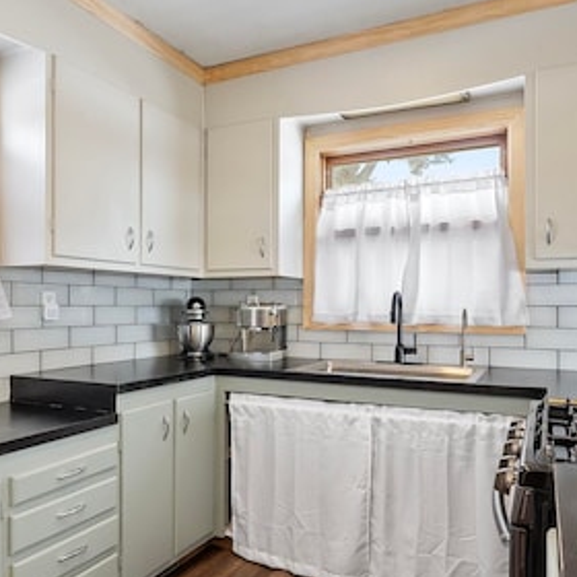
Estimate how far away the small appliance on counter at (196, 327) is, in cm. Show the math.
Edge pixels: (195, 295), (195, 358)
Actual span ≈ 34.1 cm
Span in the image = 358 - 295 = 63 px
Focal length ≈ 550 px
Distance = focal length × actual span / span in the image = 550 × 34.1 / 63 = 297.7 cm
